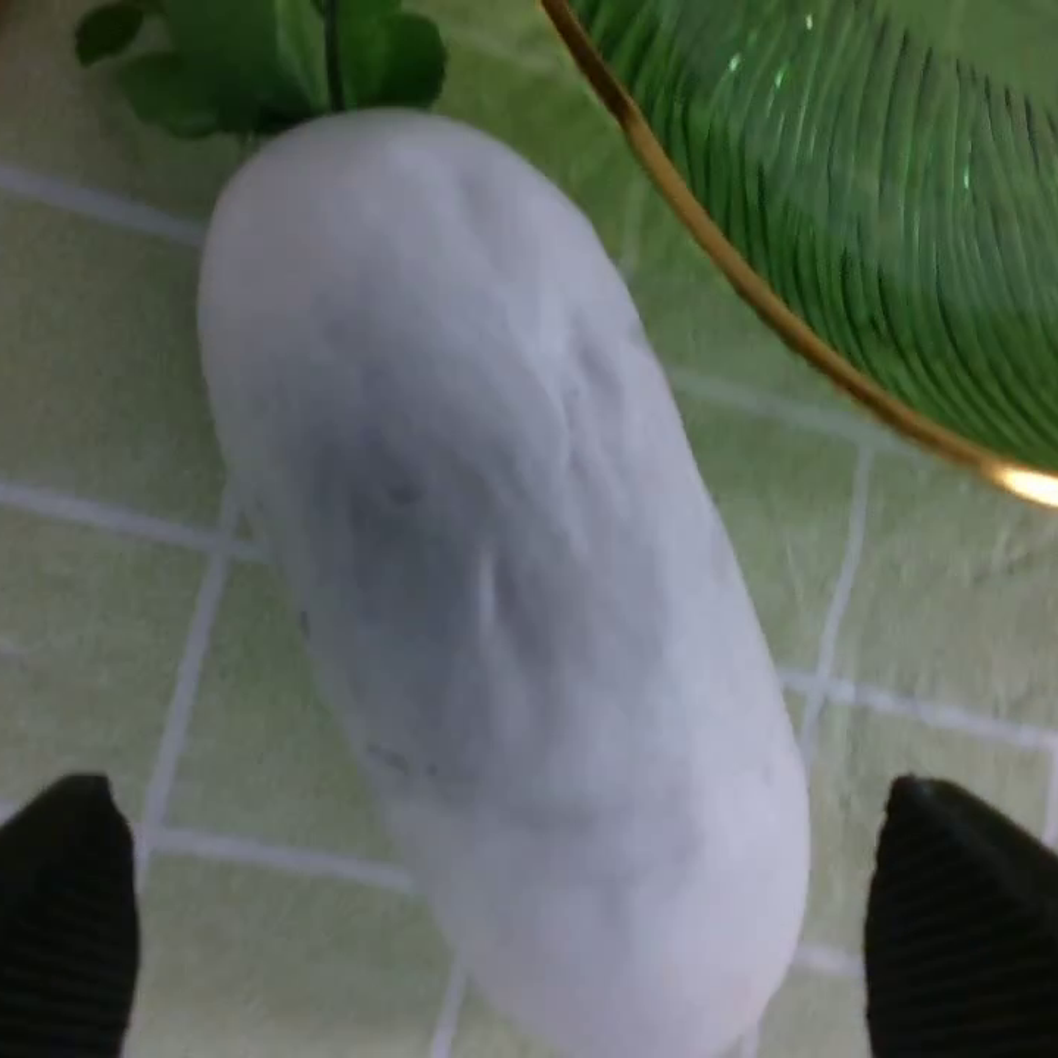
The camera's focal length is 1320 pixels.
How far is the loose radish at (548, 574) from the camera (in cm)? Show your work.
Real size ≈ 5.1 cm
Endpoints: (316, 675), (714, 504)
Apparent size = √((714 - 316)² + (675 - 504)²) = 433 px
Distance = focal length · real size / apparent size = 1320 · 5.1 / 433 = 15.5 cm
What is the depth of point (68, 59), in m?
0.177
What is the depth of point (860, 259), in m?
0.209
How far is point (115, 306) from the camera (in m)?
0.178
